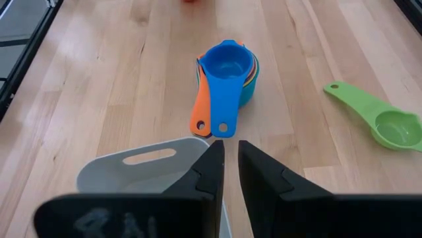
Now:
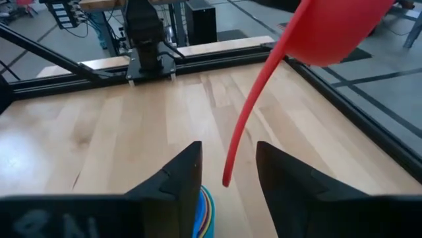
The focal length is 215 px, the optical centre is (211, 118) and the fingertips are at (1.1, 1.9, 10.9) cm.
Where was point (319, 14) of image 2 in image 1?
out of view
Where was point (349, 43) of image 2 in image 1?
out of view
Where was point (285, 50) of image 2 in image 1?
out of view
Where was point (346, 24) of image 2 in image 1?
out of view
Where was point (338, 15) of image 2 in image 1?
out of view
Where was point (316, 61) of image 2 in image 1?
out of view
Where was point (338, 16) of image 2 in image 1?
out of view
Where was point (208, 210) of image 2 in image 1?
[255, 66]
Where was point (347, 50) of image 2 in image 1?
out of view
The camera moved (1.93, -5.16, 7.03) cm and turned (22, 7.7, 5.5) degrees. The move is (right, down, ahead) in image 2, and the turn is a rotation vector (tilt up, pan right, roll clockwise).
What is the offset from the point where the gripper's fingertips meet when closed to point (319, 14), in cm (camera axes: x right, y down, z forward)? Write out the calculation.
In image 1: out of view, so can't triangulate
Depth by eye ≈ 9.1 cm
Right of the camera = (x − centre x) × depth / focal length = (319 − 211) × 9.1 / 215 = 4.6 cm
Down from the camera = (y − centre y) × depth / focal length = (14 − 118) × 9.1 / 215 = -4.4 cm
From the fingertips = (right, down, depth) − fingertips = (4.6, -4.4, 9.1) − (1.1, 1.9, 10.9) = (3.5, -6.3, -1.8) cm
Would the fingertips close on that exact spot? no
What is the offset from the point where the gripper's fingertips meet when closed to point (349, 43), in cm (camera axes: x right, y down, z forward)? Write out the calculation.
In image 1: out of view, so can't triangulate
Depth by eye ≈ 9.7 cm
Right of the camera = (x − centre x) × depth / focal length = (349 − 211) × 9.7 / 215 = 6.2 cm
Down from the camera = (y − centre y) × depth / focal length = (43 − 118) × 9.7 / 215 = -3.4 cm
From the fingertips = (right, down, depth) − fingertips = (6.2, -3.4, 9.7) − (1.1, 1.9, 10.9) = (5.1, -5.3, -1.2) cm
Would the fingertips close on that exact spot? no
